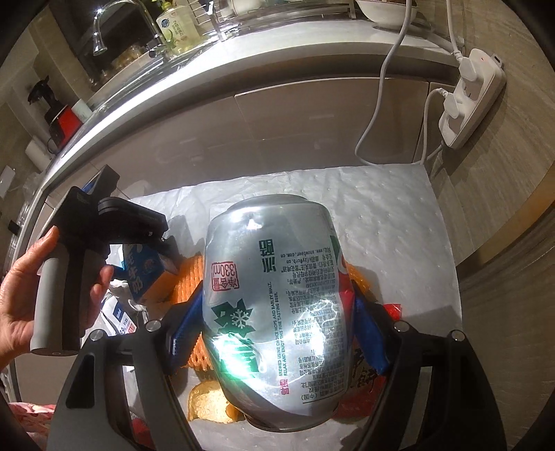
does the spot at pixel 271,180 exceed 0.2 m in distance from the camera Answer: yep
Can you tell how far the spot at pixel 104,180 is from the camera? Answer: approximately 0.168 m
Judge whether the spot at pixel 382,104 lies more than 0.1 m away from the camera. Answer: yep
